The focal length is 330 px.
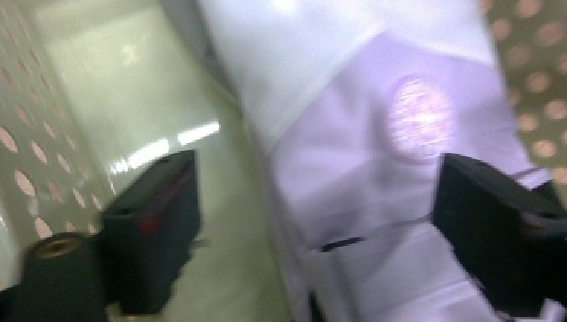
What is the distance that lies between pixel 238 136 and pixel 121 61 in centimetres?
7.5

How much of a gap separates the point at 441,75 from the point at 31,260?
130mm

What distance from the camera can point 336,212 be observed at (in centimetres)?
11.0

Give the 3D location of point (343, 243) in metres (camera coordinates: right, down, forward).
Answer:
(0.018, 0.025, 0.099)

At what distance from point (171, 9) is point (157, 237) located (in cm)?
14.7

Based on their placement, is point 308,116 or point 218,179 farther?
point 218,179

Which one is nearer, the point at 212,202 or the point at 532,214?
the point at 532,214

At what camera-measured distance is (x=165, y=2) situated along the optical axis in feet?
0.595

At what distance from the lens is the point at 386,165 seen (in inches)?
4.30

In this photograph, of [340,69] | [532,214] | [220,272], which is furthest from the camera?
[220,272]

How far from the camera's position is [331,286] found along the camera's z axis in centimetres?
9.0

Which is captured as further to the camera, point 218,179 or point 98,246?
point 218,179

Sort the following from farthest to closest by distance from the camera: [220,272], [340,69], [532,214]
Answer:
[220,272] → [340,69] → [532,214]

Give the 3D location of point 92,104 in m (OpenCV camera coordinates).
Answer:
(-0.097, -0.029, 0.169)

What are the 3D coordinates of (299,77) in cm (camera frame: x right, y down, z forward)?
(0.5, -2.8, 11.1)

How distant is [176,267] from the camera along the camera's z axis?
79 millimetres

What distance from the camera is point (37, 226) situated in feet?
0.308

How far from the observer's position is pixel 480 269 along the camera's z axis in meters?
0.072

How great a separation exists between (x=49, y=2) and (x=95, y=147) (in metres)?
0.085

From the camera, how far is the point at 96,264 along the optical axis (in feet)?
0.198

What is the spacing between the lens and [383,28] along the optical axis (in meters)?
0.114

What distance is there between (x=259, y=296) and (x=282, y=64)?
4.40 inches

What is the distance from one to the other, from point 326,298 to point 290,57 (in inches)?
3.02
